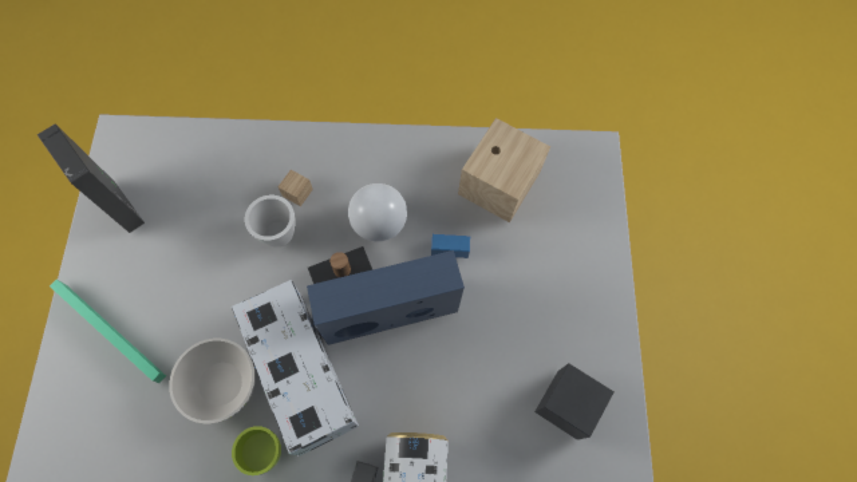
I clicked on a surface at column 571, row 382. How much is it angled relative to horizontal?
about 0°
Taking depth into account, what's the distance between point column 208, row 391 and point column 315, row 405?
about 14.9 cm
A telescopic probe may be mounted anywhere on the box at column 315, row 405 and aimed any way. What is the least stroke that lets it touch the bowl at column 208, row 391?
about 0.6 cm
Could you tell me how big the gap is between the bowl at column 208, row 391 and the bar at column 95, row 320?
about 2.1 cm
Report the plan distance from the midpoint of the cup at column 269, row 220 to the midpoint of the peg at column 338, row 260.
about 10.0 cm
